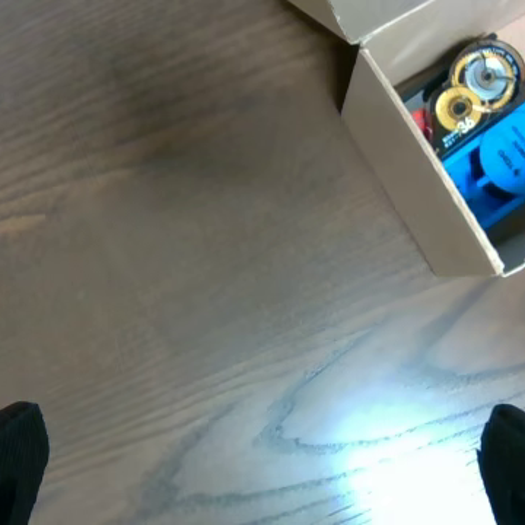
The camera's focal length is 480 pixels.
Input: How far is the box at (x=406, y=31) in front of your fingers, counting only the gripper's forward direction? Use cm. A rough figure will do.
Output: 21 centimeters
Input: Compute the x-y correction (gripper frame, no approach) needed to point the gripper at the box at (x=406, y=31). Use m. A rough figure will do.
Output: right 0.08 meters, then up 0.07 meters
